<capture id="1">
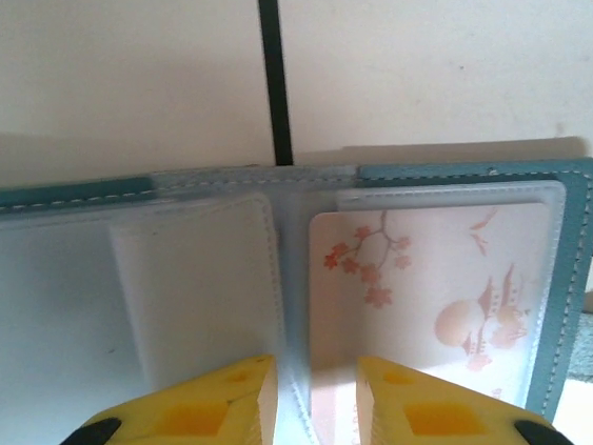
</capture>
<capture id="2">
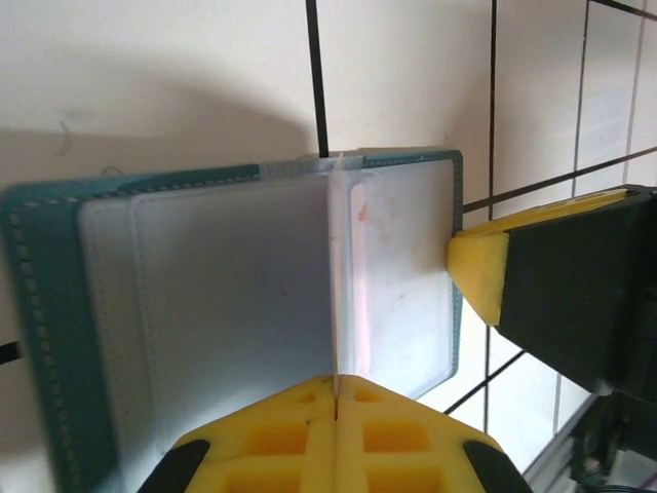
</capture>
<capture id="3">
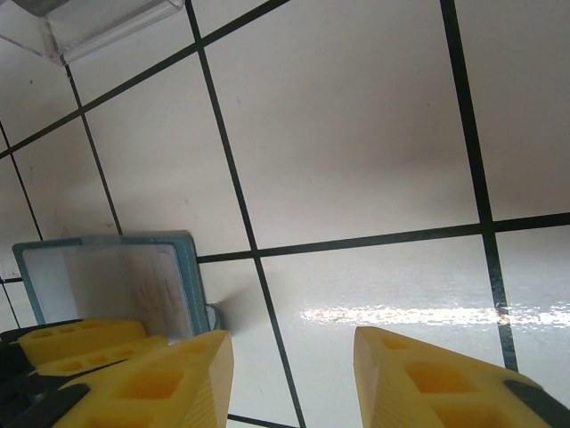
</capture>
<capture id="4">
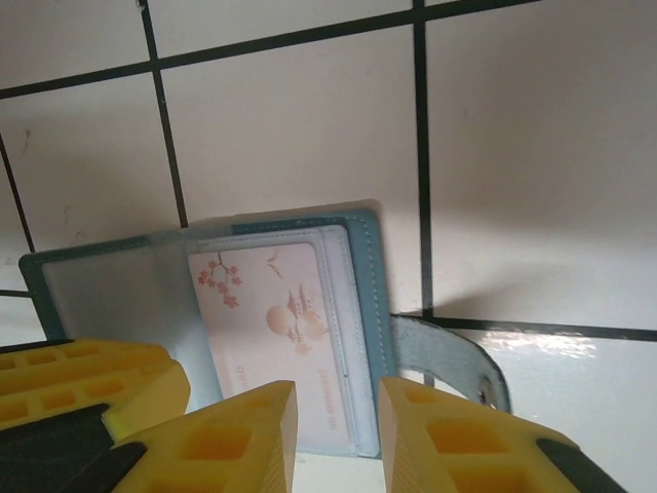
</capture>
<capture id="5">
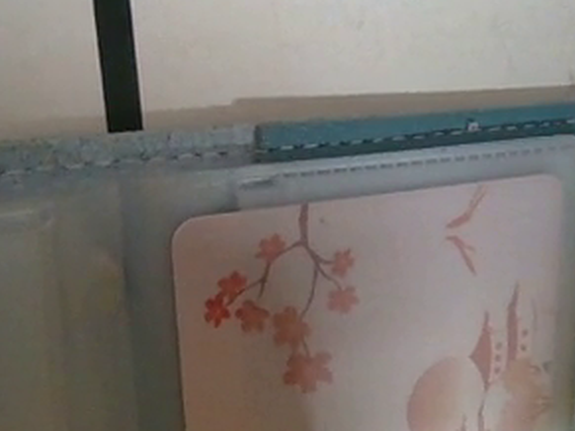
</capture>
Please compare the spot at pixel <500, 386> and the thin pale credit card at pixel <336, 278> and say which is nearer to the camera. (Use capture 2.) The thin pale credit card at pixel <336, 278>
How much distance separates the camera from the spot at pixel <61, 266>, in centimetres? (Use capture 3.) 25.6 centimetres
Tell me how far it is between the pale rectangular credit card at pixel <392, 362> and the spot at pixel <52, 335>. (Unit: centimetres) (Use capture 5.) 4.5 centimetres
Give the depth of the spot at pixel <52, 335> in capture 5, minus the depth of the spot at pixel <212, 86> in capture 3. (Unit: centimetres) -7.5 centimetres
